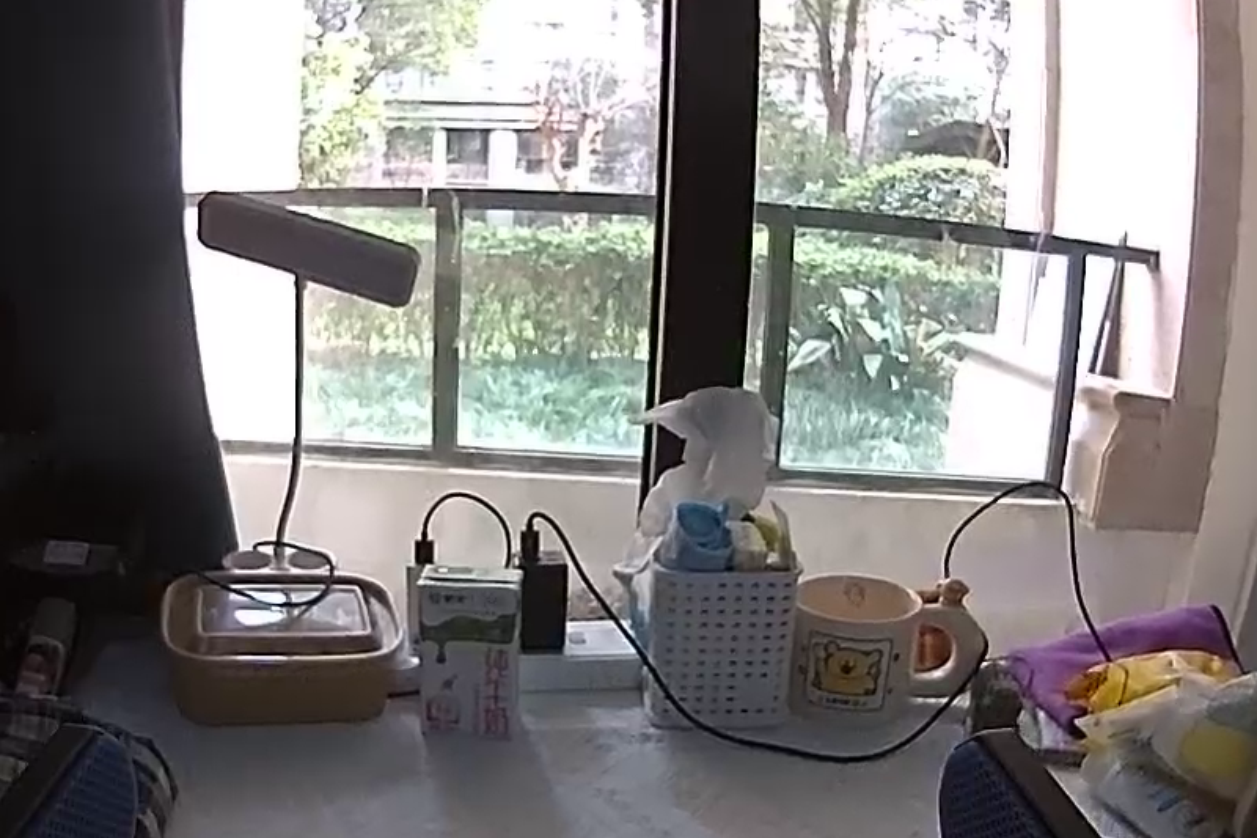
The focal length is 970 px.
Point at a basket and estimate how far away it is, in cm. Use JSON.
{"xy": [717, 629], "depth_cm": 61.3}
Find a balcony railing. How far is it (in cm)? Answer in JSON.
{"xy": [447, 203], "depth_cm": 210.2}
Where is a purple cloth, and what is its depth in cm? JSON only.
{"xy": [1048, 664], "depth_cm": 64.2}
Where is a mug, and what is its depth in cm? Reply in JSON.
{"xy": [857, 629], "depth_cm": 61.4}
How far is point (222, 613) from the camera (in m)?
0.620
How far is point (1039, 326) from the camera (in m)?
2.140
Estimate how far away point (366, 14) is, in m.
1.863
